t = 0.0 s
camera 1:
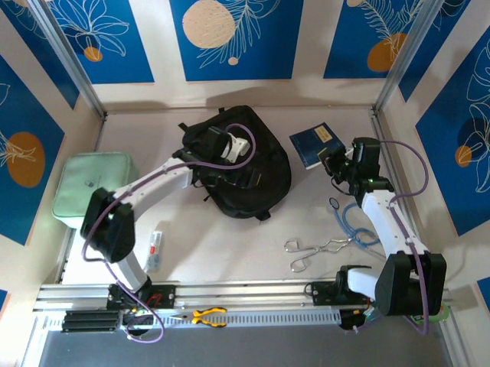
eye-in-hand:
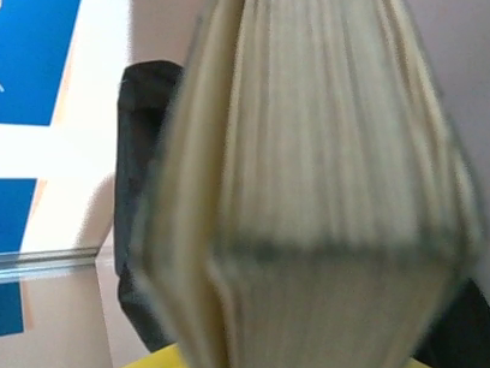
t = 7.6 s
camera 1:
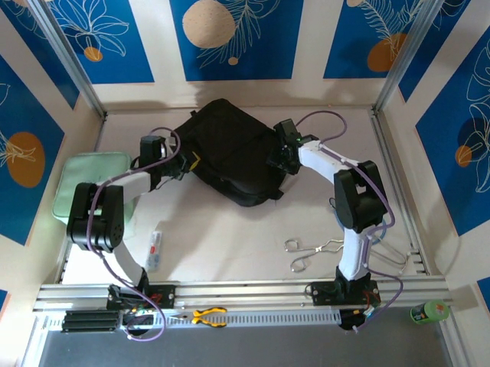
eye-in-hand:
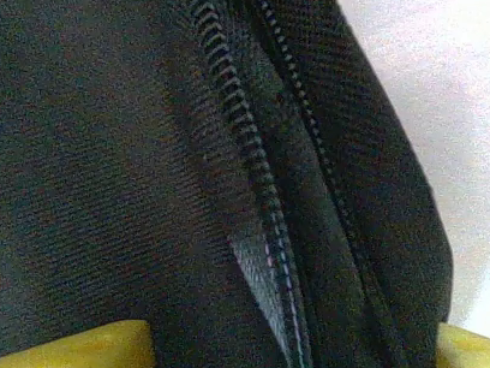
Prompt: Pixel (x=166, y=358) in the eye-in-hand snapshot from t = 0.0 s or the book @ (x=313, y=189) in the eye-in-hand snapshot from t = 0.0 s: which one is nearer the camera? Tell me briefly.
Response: The book @ (x=313, y=189) in the eye-in-hand snapshot from t = 0.0 s is nearer the lens.

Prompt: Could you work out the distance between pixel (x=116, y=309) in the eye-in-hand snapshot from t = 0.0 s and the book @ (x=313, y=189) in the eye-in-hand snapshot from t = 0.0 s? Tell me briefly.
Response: 0.841 meters

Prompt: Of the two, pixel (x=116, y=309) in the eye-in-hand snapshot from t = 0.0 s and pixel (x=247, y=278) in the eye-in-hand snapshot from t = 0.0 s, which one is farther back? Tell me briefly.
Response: It would be pixel (x=116, y=309) in the eye-in-hand snapshot from t = 0.0 s.

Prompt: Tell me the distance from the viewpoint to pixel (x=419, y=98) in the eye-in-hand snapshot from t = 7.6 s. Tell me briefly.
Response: Around 0.130 meters.

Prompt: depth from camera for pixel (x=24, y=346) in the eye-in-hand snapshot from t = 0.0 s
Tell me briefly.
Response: It's roughly 0.848 meters from the lens.

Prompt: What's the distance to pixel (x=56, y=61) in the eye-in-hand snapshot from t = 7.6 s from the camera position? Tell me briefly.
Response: It's about 0.143 meters away.

